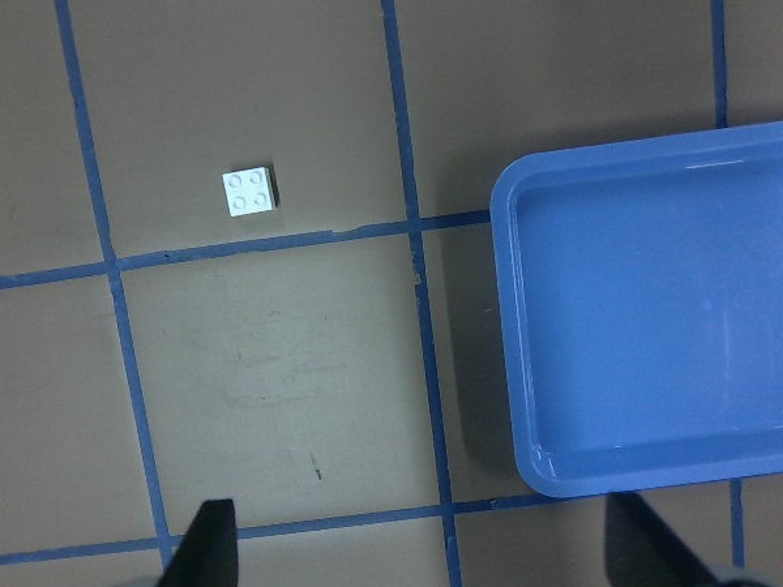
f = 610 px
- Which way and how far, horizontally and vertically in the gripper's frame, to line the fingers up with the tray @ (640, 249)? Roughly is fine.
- 196 mm right, 55 mm up
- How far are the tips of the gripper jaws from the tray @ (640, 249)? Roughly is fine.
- 379 mm
